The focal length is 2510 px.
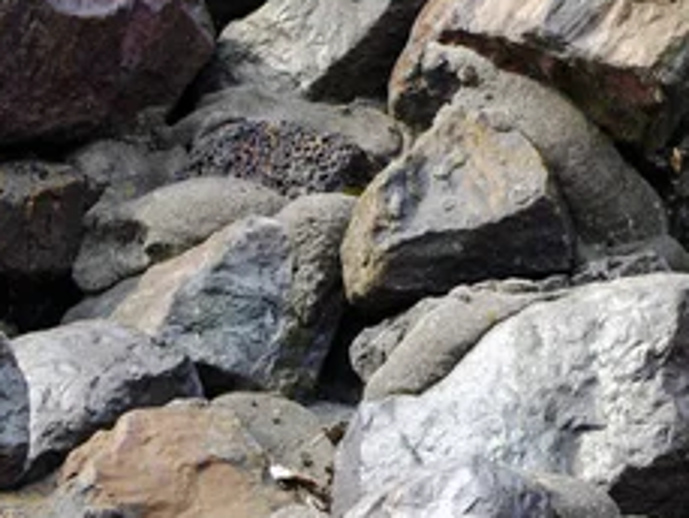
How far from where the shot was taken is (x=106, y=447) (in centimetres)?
716

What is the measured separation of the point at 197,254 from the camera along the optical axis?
28.4 ft

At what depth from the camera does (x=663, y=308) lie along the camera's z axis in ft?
23.8

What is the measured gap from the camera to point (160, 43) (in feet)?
31.6

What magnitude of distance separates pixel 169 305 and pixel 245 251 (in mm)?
313

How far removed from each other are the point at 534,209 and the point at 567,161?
0.39m

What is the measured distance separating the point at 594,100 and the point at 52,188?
1.99 metres

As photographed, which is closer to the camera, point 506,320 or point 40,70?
point 506,320

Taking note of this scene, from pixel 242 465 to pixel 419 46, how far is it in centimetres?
252

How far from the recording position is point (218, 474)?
23.3ft

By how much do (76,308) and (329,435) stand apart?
5.17 ft

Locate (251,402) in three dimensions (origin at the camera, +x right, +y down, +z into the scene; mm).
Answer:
(-292, 450, 7986)

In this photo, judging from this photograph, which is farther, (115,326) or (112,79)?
(112,79)

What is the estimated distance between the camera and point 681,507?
23.4ft

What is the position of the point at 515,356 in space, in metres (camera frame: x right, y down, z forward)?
(0.50, 0.29, 7.39)

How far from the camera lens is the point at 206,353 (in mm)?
8262

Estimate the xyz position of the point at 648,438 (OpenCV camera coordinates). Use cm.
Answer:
(86, 51, 707)

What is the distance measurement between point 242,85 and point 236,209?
0.95m

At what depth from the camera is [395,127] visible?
371 inches

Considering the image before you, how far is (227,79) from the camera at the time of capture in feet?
32.6
